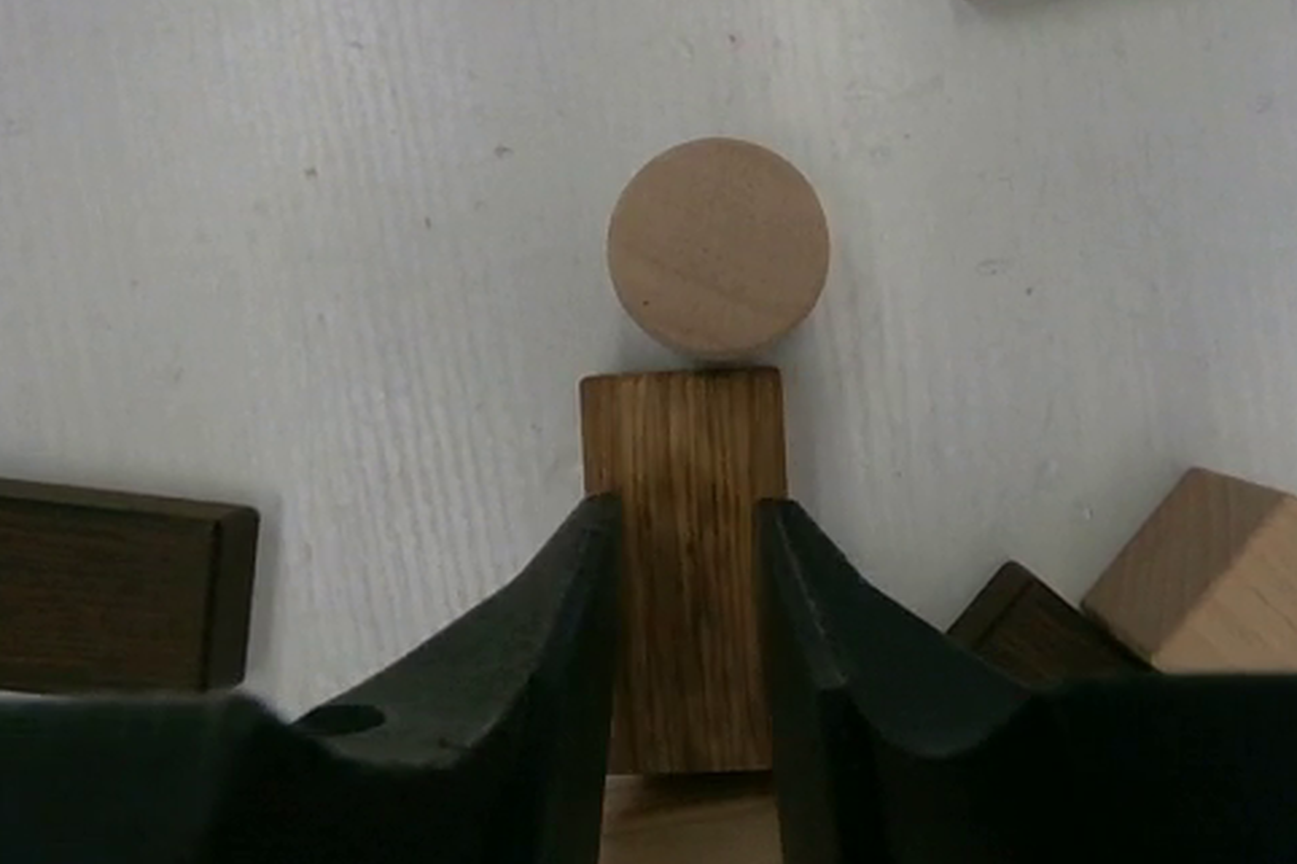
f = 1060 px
- If the arm slides the light cube near (1252, 580) to the left in the image, does that move it toward or away from the tan cylinder near (719, 248)?
(A) toward
(B) away from
- A
- If the camera image were flipped horizontally, on which side of the light cube near (1252, 580) would the tan cylinder near (719, 248) appear, left or right?
(A) right
(B) left
- A
- On which side should I place a label so it sits over the dark brown block near (41, 580), right or left?
(A) right
(B) left
- B
- Which side of the image is free of the dark brown block near (41, 580), right or left?
(A) right
(B) left
- A
- A caption banner slides in from one edge of the photo. From which edge, top or bottom, must it come to cover the tan cylinder near (719, 248) before the light cube near (1252, 580)?
(A) bottom
(B) top
- B
- If you pan a magnifier upward starting at the photo's bottom edge, which of the tan cylinder near (719, 248) or the dark brown block near (41, 580) does it pass over first?
(A) the dark brown block
(B) the tan cylinder
- A
